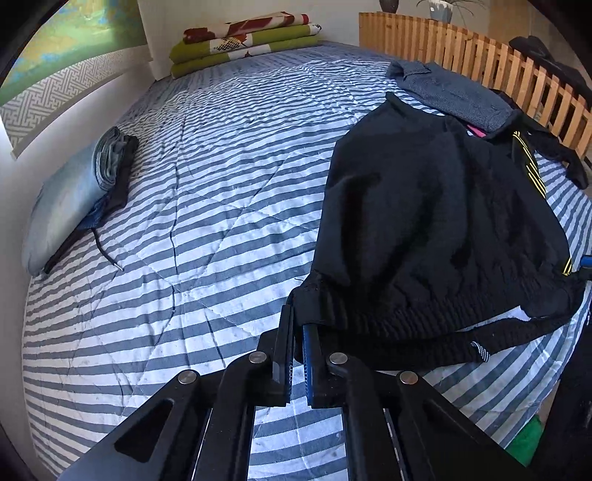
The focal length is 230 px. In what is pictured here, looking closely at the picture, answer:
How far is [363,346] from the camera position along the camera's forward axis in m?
0.130

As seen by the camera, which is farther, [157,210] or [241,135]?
[241,135]

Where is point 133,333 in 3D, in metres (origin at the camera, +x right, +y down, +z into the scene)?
(-0.140, 0.071, 0.150)

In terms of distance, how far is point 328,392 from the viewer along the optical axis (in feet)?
0.213

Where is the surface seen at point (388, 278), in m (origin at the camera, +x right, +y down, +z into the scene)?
(0.064, 0.019, 0.149)

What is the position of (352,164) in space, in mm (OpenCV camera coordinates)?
(58, -90, 218)

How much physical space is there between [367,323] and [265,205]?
0.134 meters

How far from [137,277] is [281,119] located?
285mm

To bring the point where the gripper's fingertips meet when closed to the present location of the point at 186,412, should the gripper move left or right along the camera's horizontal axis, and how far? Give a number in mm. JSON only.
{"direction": "left", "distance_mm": 32}

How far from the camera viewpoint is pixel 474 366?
111 millimetres

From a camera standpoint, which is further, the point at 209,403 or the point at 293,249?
the point at 293,249

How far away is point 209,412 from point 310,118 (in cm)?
34.7

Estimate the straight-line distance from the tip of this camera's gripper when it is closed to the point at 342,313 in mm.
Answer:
28

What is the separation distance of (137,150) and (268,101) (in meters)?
0.272

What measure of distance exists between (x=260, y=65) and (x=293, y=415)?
0.948 meters

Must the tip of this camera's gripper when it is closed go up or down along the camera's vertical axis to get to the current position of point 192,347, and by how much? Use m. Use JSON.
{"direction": "down", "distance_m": 0.035}

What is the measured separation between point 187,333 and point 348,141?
255mm

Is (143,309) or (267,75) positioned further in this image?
(267,75)

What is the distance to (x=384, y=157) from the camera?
21.3 centimetres

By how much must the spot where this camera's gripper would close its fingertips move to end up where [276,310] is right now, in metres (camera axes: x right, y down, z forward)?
(-0.013, 0.006, 0.023)

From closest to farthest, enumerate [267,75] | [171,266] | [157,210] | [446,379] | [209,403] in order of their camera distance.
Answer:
1. [209,403]
2. [446,379]
3. [171,266]
4. [157,210]
5. [267,75]

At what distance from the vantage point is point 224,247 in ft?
0.612

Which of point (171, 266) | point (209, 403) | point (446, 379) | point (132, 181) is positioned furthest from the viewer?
point (132, 181)

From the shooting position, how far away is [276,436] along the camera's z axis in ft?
0.352

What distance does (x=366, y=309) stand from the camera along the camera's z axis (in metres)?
0.141

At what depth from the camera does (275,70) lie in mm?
517

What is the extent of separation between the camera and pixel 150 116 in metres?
0.449
